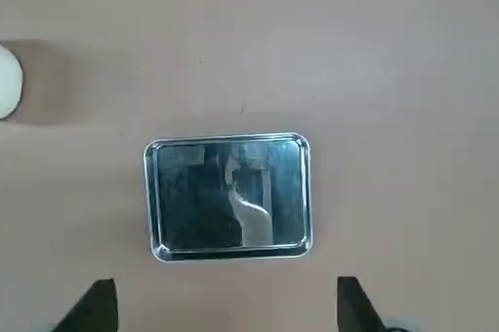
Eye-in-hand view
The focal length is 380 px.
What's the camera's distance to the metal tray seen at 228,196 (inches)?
24.2 in

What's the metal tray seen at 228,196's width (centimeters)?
26.8 cm

